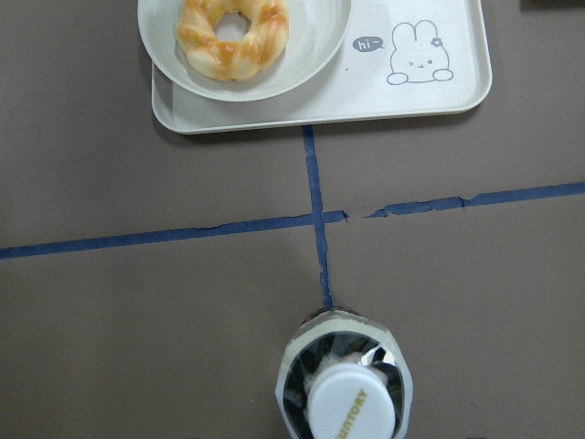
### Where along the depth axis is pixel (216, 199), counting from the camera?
I'd say 15.1 in.

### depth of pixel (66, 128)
Roughly 16.0 in.

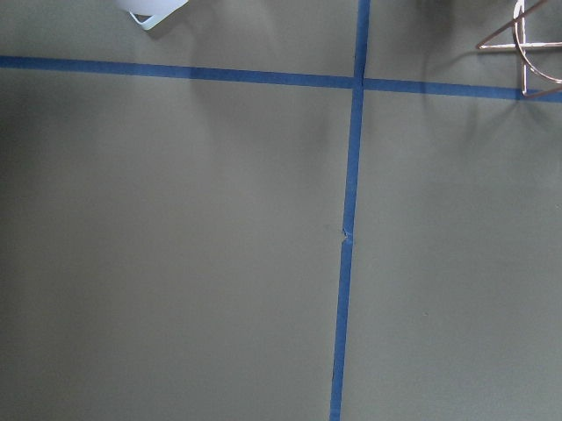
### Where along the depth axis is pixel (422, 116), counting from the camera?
I'd say 14.1 in.

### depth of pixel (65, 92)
Roughly 13.7 in.

